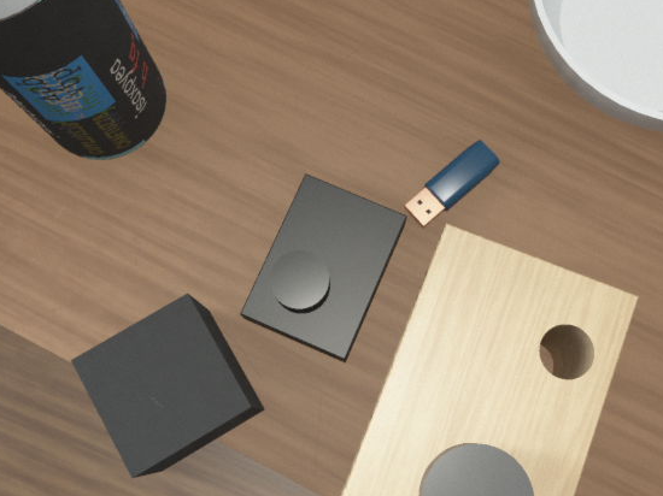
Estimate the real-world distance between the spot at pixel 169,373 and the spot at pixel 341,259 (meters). 0.081 m
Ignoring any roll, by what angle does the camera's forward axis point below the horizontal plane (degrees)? 78 deg
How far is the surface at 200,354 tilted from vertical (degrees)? 90 deg
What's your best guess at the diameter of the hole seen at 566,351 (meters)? 0.019 m
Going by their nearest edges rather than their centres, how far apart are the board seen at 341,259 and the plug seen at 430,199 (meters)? 0.004 m
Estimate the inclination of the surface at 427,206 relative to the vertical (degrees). 90 deg
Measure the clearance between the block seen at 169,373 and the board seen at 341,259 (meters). 0.011 m
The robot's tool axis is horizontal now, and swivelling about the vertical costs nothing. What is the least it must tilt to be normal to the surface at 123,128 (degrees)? 0 deg
